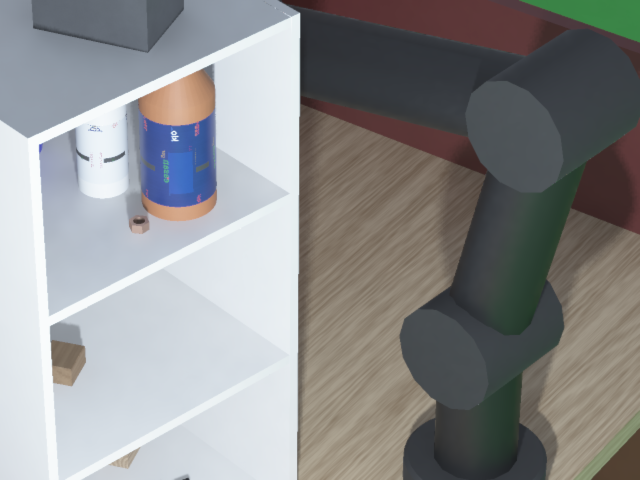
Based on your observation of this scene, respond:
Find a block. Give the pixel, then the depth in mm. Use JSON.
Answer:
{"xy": [66, 362], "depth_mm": 2510}

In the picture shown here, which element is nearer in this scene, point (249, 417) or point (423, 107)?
point (423, 107)

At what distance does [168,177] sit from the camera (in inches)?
93.93

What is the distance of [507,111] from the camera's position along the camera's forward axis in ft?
7.737

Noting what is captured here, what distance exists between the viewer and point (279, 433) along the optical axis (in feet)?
8.610

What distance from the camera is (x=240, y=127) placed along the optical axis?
246.7cm

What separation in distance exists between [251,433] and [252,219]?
313 millimetres

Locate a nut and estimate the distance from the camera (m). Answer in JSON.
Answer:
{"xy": [139, 224], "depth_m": 2.393}

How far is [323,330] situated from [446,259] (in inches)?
7.40

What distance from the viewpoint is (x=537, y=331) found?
257.6cm

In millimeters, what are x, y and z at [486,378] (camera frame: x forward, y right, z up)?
(2534, 154, -128)

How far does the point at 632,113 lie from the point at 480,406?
35.7 cm

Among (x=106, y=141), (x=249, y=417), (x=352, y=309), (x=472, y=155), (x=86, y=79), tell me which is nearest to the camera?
(x=86, y=79)

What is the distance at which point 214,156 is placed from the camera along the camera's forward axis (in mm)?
2402

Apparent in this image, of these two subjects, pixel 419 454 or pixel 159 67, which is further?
pixel 419 454

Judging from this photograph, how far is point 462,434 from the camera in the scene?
8.613ft

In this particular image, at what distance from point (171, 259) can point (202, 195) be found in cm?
6.9

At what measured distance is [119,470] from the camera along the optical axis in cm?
270.0

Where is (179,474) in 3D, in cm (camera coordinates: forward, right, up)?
(269.6, -13.9, -23.1)
